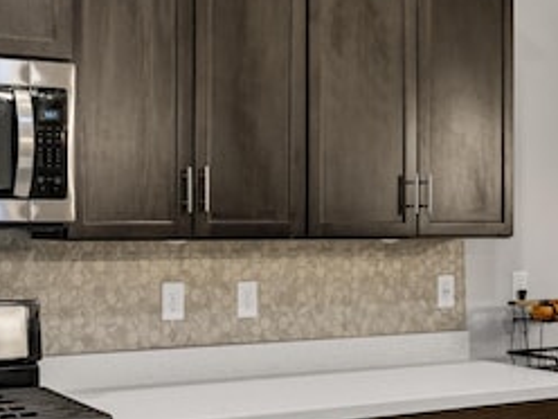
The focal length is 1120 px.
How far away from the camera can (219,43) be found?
3.24 m

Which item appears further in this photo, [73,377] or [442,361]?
[442,361]

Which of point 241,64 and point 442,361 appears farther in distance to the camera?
point 442,361

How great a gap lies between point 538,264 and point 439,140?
2.91 feet

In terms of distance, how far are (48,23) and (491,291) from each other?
202 cm

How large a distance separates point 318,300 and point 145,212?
87cm

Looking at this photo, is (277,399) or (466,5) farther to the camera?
(466,5)

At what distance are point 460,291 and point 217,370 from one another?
3.35 ft

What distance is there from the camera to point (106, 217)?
306 cm

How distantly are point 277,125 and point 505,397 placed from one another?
1.05 metres

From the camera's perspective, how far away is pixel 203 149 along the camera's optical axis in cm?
320

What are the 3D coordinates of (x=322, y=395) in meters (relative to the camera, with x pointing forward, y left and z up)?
(3.20, -0.13, -0.53)

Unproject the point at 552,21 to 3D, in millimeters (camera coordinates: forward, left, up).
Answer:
(4328, -1046, 718)

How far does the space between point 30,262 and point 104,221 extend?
32cm

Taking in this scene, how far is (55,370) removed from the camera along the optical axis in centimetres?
325

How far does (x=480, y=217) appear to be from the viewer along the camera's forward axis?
3754 mm

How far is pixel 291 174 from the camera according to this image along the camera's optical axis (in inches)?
132

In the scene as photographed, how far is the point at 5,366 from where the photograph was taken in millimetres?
3088

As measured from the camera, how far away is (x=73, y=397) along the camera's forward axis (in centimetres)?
313

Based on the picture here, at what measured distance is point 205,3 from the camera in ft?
10.5

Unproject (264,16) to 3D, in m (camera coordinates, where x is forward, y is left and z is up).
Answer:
(3.31, 0.04, 0.57)
